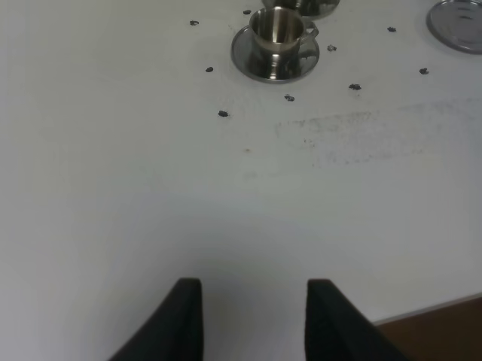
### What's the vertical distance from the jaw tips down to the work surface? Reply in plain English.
I'd estimate 20 cm.

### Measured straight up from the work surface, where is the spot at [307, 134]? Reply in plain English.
It's 0 cm up.

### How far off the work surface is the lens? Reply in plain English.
It's 32 cm up.

